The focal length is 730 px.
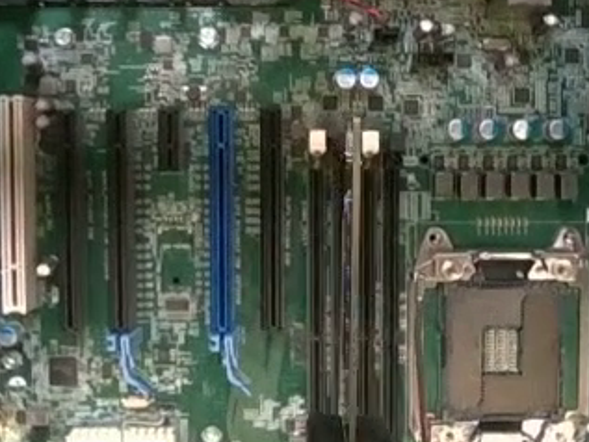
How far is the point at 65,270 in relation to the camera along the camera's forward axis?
0.294 meters

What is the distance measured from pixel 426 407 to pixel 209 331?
9.6 centimetres

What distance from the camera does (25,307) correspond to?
11.29 inches

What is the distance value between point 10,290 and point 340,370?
0.448ft

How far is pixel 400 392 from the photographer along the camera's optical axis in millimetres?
306

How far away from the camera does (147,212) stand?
11.88 inches

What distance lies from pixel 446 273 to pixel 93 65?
16.8 centimetres

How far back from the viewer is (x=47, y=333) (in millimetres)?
303

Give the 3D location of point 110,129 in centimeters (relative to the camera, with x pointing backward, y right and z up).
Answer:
(-29.1, -7.4, 3.7)

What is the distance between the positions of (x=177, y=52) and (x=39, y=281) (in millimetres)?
110

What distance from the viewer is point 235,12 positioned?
0.299 meters

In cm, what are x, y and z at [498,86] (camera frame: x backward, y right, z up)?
(-30.2, 8.4, 5.6)

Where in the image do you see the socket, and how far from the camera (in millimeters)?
(497, 348), 306 millimeters

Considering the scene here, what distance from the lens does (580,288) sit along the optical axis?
0.305m

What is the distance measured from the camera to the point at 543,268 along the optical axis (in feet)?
0.998

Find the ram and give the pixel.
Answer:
[352, 281]
